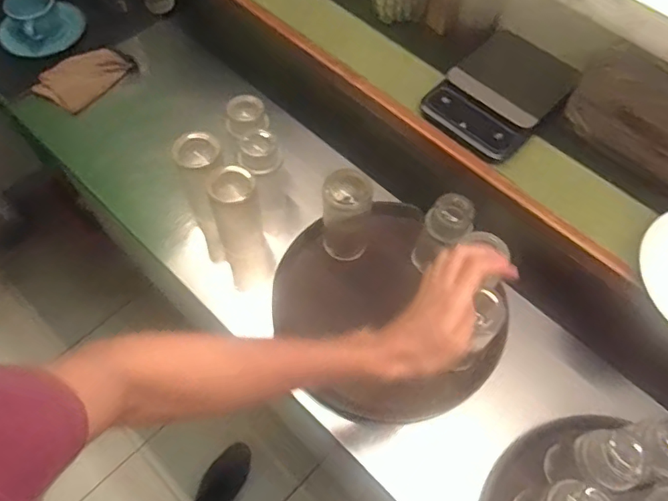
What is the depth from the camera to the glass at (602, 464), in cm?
62.4
